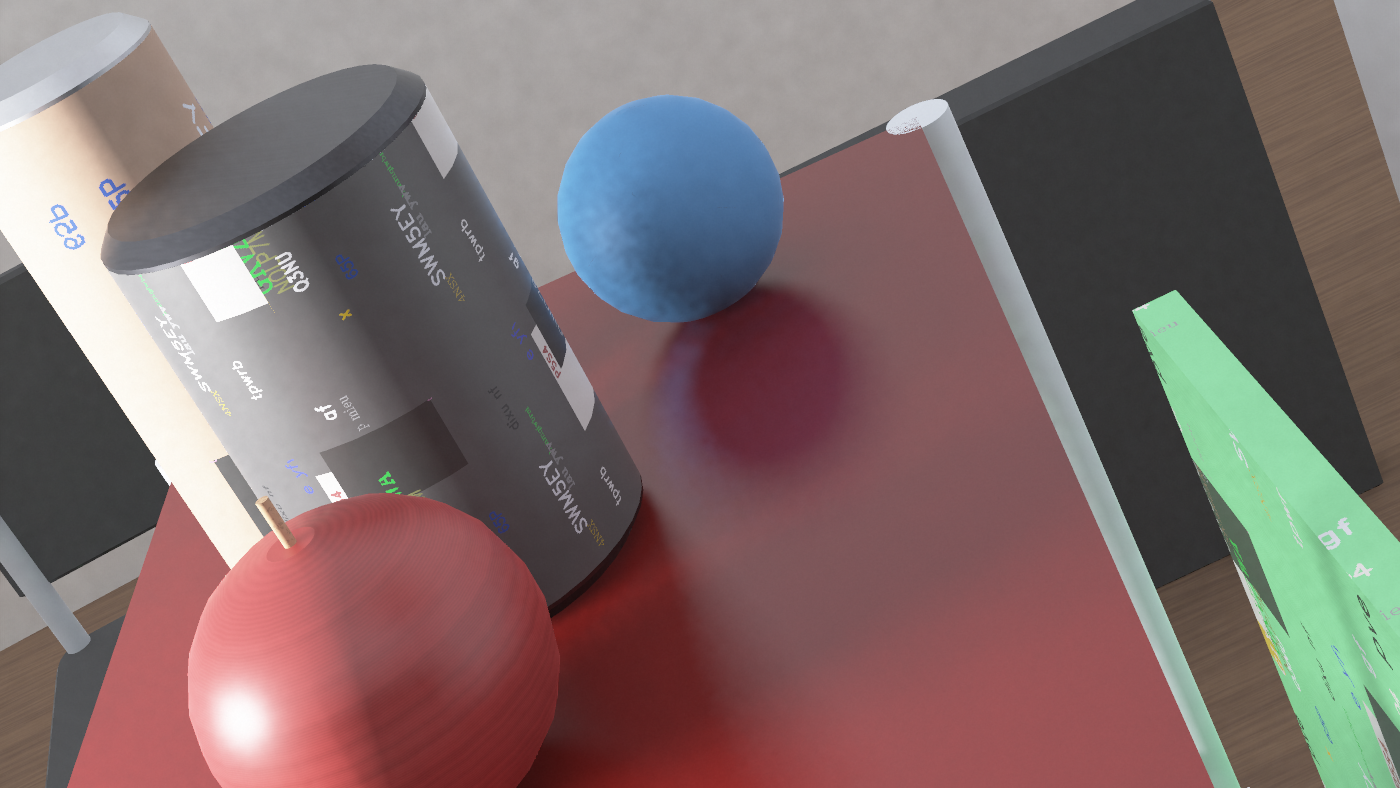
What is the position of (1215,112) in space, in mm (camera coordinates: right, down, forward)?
(505, -276, 2052)

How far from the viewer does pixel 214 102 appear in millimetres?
3236

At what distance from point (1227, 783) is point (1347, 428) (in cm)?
162.6

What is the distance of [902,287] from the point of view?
49.8 cm

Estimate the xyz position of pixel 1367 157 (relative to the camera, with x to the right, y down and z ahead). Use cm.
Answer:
(91.5, -32.4, 286.9)

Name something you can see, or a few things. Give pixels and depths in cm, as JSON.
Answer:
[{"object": "ball", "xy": [670, 208], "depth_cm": 49.7}]

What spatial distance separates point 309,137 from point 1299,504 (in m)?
0.431

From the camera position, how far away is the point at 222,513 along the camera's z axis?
0.498m

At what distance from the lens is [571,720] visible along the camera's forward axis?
406 millimetres

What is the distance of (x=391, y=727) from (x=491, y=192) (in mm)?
3073

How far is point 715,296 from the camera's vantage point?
512 mm

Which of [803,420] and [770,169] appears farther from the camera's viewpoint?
[770,169]

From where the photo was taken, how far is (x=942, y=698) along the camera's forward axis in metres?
0.362

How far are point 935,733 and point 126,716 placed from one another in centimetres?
22.1

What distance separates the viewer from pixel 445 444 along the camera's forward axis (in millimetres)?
417

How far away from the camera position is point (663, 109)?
508 mm

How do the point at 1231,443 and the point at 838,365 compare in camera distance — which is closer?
the point at 838,365

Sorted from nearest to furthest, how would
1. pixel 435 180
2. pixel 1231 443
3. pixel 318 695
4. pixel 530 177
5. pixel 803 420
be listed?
pixel 318 695 → pixel 435 180 → pixel 803 420 → pixel 1231 443 → pixel 530 177
